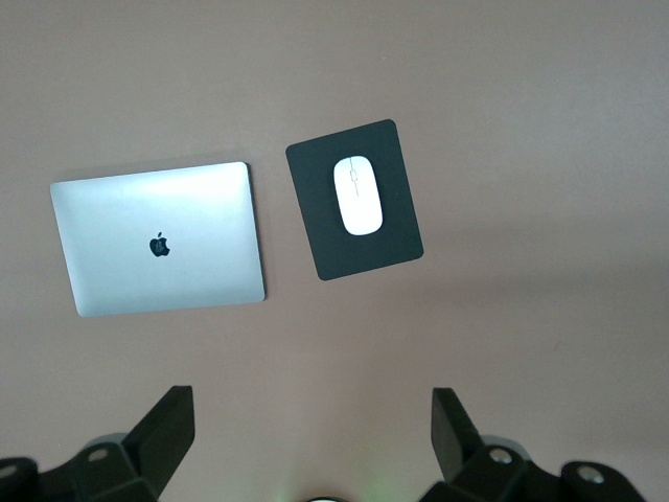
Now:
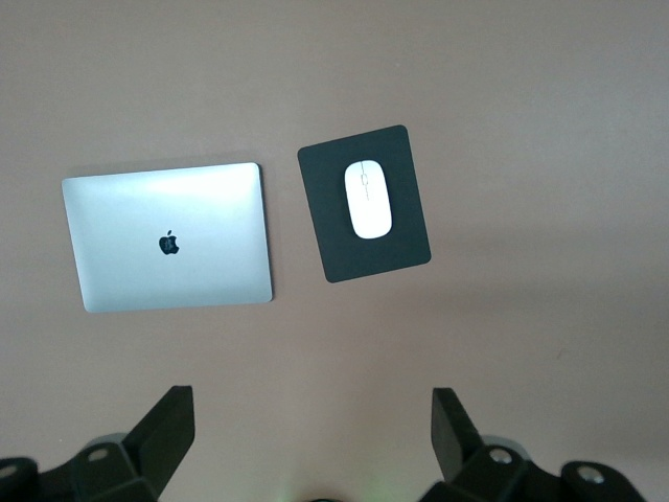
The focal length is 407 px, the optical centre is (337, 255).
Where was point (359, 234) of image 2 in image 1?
[350, 231]
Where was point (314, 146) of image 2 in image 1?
[302, 144]
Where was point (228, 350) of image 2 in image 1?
[222, 351]
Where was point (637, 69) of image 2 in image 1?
[627, 55]
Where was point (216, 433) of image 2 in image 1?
[214, 434]
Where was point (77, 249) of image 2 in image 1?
[68, 253]
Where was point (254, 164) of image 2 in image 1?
[242, 163]
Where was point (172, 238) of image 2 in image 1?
[163, 240]
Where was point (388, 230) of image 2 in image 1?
[379, 226]
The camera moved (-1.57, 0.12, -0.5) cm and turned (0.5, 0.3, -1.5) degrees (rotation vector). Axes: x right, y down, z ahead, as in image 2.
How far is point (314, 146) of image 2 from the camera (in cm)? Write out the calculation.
Same point in image 1: (302, 144)
Lens distortion: small
Corrected for the turn = (302, 144) rotated by (-0.5, -0.3, 1.5) degrees = (303, 147)
Shift in x = 303 - 314 = -11 px
Pixels from centre = 303 - 337 = -34 px
Depth = (focal length · move right - pixels from centre · move ahead) / shift = (407 · (-1.57) - (-34) · (-0.5)) / (-11) = (-638.99 - 17) / (-11) = -655.99 / (-11) = 59.6 cm
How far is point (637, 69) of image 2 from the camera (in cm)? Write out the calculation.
Same point in image 1: (627, 55)
Lens distortion: small
Corrected for the turn = (627, 55) rotated by (-0.5, -0.3, 1.5) degrees = (628, 68)
Shift in x = 628 - 637 = -9 px, too small to triangulate
Depth ≈ 56.3 cm
